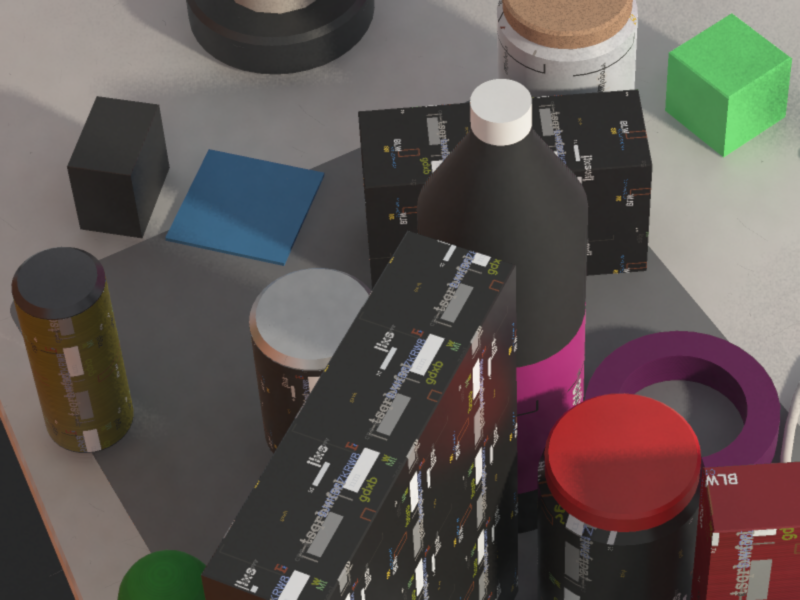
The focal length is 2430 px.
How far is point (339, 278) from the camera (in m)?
1.38
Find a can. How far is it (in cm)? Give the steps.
Position in the image: (73, 348)
Edge pixels: (29, 361), (118, 338)
Span in the image = √((118 - 29)² + (361 - 338)²) = 92 px
Physical span ≈ 5.2 cm
Distance from the camera = focal length · physical span / span in the image = 2430 · 5.2 / 92 = 137.3 cm
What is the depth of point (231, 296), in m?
1.52
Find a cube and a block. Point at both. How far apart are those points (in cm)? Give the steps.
Cube: pixel (727, 84), depth ≈ 154.4 cm
Block: pixel (118, 167), depth ≈ 151.4 cm
Offset across the image ≈ 38.7 cm
Depth offset = 154.4 - 151.4 = 3.0 cm
Total distance = √(offset across the image² + depth offset²) = √(38.7² + 3.0²) = 38.8 cm
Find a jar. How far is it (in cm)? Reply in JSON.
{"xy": [618, 502], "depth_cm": 123.4}
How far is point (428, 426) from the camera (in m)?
1.10
